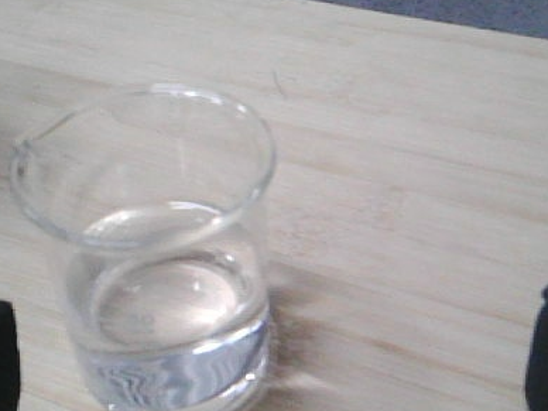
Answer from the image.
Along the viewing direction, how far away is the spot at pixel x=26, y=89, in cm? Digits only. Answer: 25.3
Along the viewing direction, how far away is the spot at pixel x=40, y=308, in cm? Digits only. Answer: 17.2
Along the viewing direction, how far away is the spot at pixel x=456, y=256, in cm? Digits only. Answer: 18.7
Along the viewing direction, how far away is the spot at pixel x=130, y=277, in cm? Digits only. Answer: 14.0
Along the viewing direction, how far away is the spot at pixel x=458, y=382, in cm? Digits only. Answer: 15.7
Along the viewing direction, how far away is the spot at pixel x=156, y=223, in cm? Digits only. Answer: 15.9
